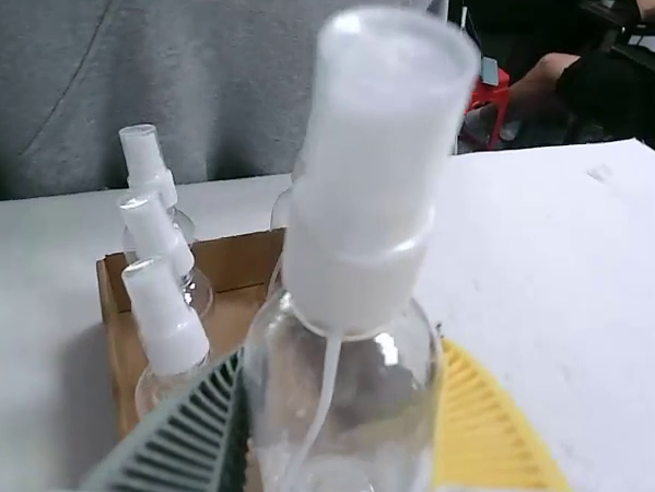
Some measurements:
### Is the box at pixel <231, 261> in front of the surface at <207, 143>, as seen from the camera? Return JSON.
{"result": true}

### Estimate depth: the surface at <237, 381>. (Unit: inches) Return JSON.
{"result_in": 4.0}

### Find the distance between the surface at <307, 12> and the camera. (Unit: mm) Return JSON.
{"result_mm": 408}

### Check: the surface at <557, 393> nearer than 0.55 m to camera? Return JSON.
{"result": true}

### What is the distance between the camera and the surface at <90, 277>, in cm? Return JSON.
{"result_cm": 36.9}

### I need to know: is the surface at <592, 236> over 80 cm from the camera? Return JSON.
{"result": false}

